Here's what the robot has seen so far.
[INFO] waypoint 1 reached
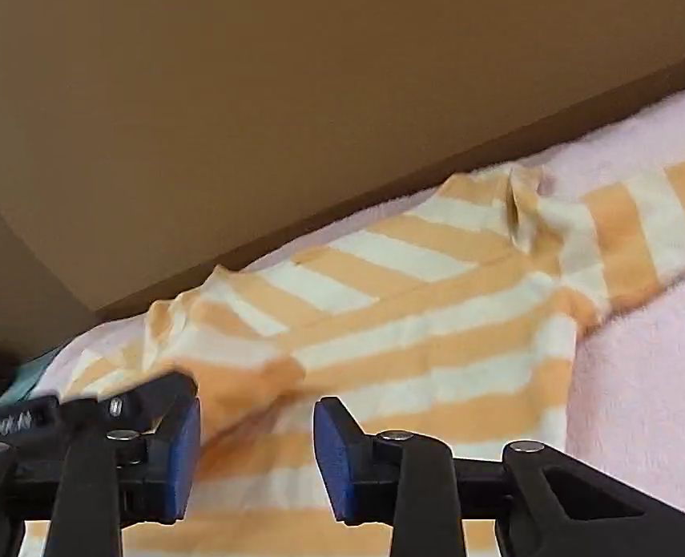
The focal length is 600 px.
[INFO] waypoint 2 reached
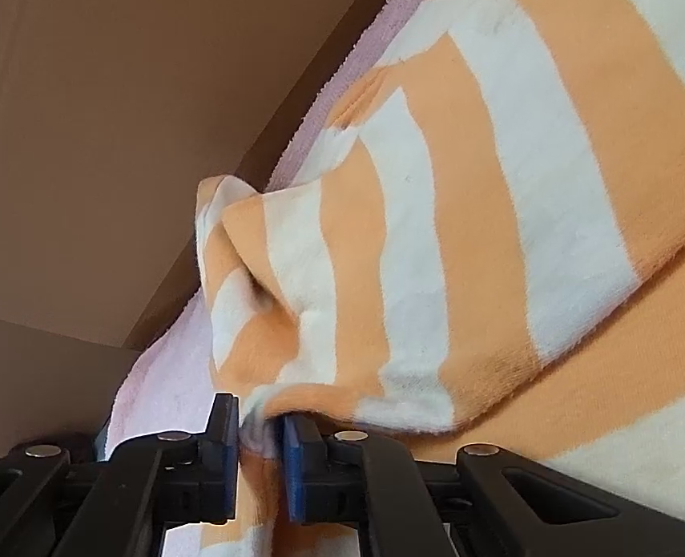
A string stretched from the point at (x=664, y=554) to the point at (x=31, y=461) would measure 0.088 metres.
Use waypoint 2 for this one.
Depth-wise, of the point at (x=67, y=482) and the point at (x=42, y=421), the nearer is the point at (x=67, y=482).
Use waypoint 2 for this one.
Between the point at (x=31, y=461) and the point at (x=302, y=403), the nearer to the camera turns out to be the point at (x=31, y=461).
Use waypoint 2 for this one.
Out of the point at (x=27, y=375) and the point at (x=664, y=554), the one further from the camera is the point at (x=27, y=375).
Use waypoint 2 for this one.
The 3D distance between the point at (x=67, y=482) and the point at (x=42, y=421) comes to 0.562 metres.
